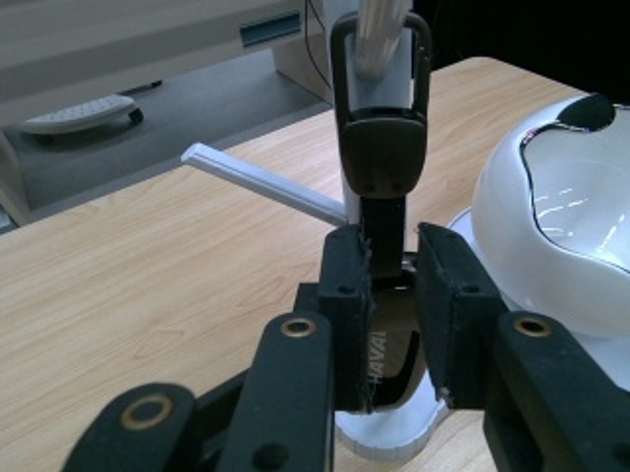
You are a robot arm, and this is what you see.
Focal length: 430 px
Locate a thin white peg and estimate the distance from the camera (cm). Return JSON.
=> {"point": [266, 181], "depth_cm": 12.7}
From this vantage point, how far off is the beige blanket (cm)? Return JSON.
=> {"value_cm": null}
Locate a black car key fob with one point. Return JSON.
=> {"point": [382, 187]}
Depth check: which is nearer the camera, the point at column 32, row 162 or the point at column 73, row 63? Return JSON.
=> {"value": "point at column 73, row 63"}
